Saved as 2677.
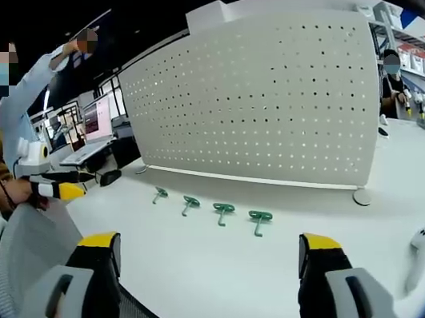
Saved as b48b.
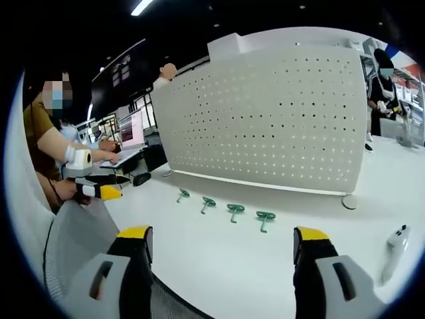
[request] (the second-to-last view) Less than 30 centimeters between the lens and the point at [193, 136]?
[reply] no
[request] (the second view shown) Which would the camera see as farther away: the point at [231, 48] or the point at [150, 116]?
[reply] the point at [150, 116]
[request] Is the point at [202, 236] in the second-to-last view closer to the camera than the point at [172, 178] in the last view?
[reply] yes
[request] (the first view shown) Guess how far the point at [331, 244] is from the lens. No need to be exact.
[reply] 7 centimeters
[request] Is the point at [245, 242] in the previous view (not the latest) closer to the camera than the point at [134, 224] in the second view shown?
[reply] yes
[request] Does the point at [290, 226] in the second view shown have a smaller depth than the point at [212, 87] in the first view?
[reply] yes
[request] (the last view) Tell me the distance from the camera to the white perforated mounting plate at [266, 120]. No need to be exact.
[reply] 32 centimeters
